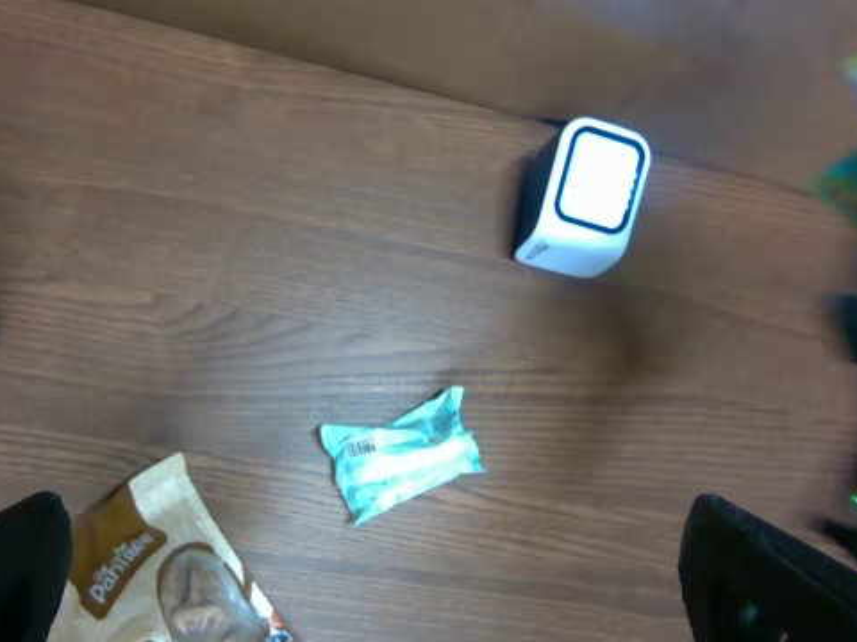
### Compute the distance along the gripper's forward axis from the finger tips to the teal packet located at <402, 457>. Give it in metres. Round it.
0.32

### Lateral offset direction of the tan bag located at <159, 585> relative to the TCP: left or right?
left

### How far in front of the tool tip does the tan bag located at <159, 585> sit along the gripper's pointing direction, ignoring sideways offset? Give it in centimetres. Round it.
21

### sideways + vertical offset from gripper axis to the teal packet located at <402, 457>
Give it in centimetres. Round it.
right 3 and down 24

